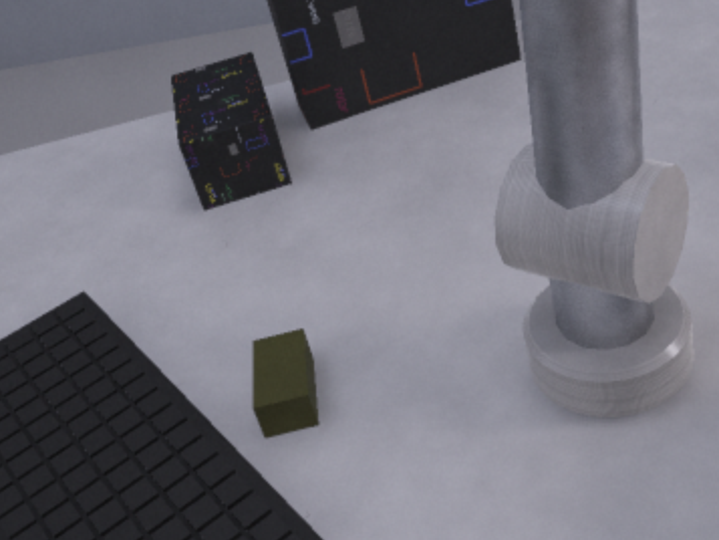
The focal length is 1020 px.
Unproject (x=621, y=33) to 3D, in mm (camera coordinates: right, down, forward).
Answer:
(118, -106, 446)

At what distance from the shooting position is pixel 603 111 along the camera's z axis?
1.519 ft

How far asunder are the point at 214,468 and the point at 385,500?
0.097 metres

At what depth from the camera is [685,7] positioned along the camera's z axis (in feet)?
2.940

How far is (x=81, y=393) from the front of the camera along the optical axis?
25.70 inches

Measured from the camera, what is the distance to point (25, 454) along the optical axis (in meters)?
0.618

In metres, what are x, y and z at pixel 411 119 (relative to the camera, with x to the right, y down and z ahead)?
(0.044, -0.127, 0.850)

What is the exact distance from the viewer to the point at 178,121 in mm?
801

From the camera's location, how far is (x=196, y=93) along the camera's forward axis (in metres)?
0.833

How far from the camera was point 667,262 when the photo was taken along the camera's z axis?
1.702 ft

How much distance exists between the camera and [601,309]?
529 mm

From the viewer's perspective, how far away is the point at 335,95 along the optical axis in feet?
2.824

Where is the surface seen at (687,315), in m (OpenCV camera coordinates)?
(0.180, 0.024, 0.555)
